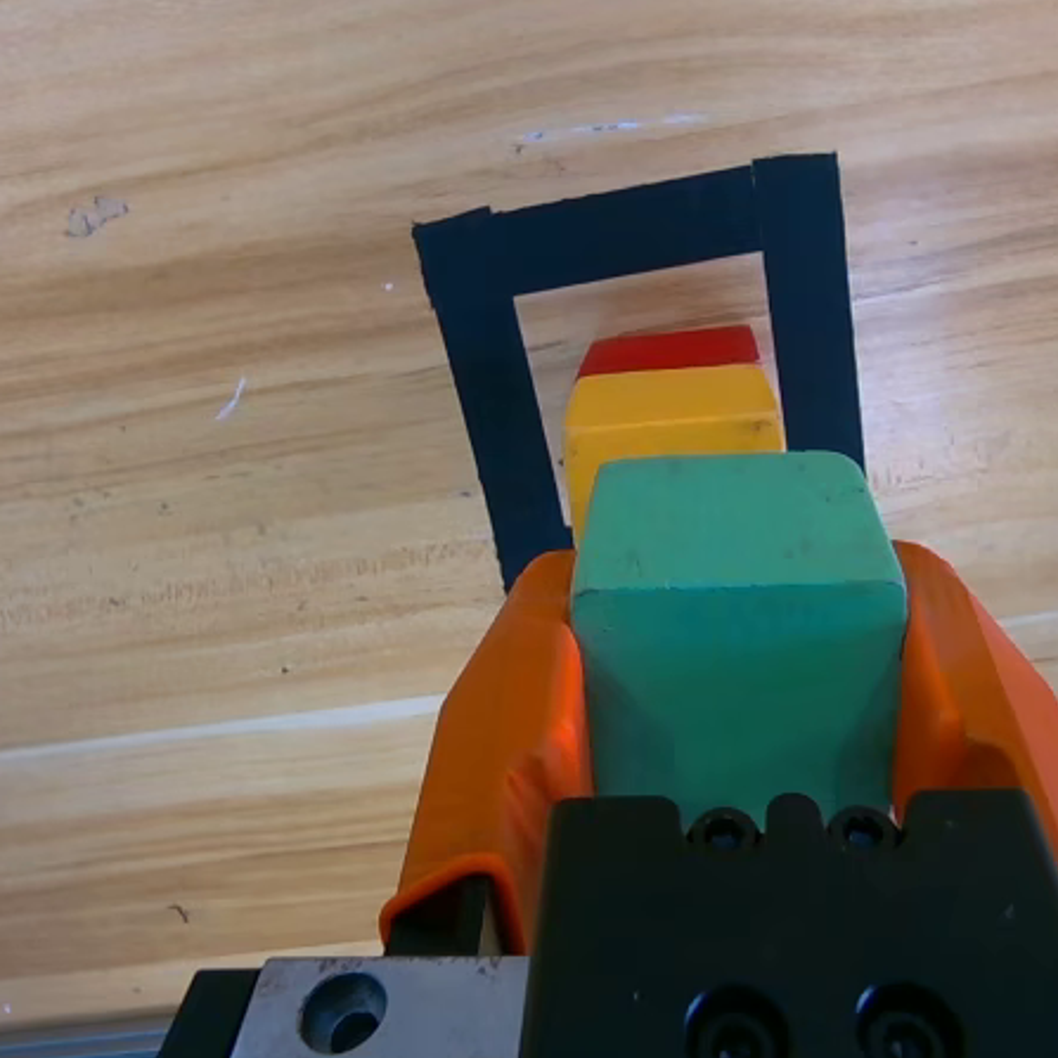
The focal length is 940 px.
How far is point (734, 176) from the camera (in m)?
0.219
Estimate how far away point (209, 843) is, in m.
0.300
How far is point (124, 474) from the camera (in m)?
0.251
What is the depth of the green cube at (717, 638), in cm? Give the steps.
Physical size ≈ 4.0 cm
Opposite edges: (581, 643), (905, 633)
Apparent size = sqrt((905 - 581)^2 + (643 - 633)^2) = 324 px
Depth = focal length * physical size / apparent size = 940 * 4.0 / 324 = 11.6 cm
